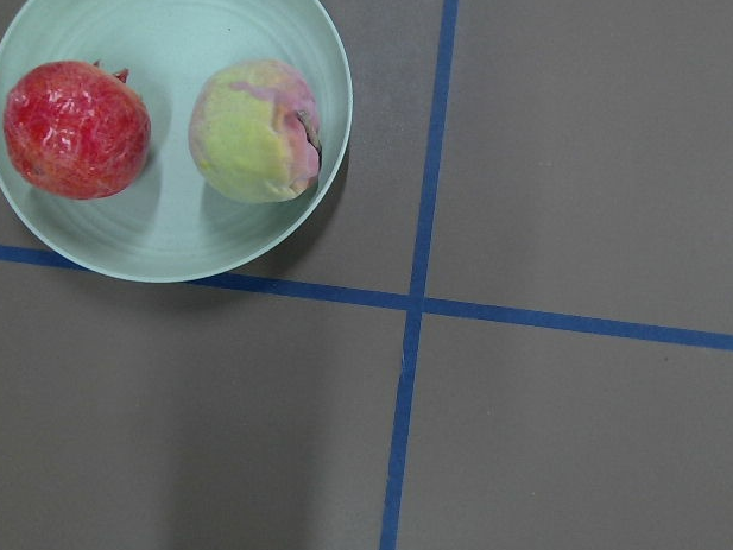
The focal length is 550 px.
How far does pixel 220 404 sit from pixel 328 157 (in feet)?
0.564

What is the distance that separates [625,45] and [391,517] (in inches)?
13.97

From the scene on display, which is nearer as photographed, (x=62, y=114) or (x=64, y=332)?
(x=62, y=114)

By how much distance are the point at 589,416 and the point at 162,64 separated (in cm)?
36.6

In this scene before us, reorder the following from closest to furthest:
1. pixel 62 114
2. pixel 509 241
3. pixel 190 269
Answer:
pixel 62 114, pixel 190 269, pixel 509 241

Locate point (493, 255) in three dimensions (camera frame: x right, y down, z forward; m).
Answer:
(0.084, -0.013, 0.364)

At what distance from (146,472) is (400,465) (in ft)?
0.526

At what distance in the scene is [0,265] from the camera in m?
0.358

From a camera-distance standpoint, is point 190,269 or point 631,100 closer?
point 190,269

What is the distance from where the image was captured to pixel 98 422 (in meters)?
0.348

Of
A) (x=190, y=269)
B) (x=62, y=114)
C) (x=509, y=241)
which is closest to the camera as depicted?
(x=62, y=114)

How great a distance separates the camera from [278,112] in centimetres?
29.8

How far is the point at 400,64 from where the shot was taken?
376 millimetres

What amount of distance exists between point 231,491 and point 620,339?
0.269 metres

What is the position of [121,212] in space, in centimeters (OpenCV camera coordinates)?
(-15.9, -4.1, 35.6)

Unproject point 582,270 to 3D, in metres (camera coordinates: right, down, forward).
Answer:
(0.143, -0.003, 0.363)

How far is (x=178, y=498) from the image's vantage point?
34.4cm

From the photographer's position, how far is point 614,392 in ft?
1.166

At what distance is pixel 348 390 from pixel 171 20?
277 mm

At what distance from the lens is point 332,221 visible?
364mm

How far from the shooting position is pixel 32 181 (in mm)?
303

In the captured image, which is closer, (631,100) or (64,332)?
(64,332)

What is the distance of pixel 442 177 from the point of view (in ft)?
1.209
